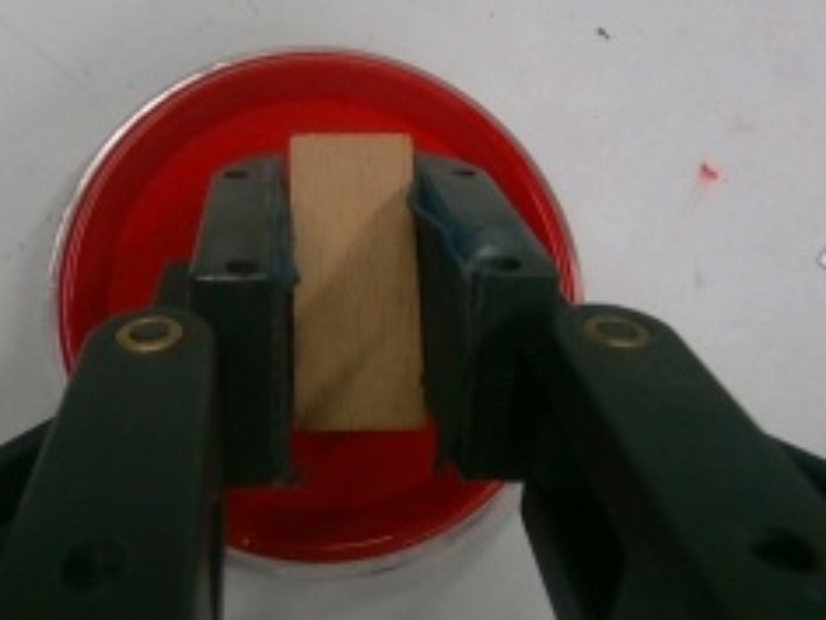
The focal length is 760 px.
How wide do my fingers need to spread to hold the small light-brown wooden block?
1.2 cm
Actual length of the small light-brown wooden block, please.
3.1 cm
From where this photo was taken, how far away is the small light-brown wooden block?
7.9 cm
